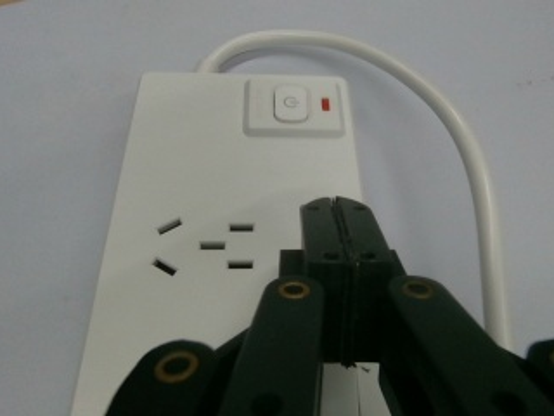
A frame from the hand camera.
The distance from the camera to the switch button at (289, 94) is 14.9cm.
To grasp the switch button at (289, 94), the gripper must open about 1.4cm.
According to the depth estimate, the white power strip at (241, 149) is 13.8cm from the camera.
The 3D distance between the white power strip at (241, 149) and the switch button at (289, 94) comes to 3.1cm.
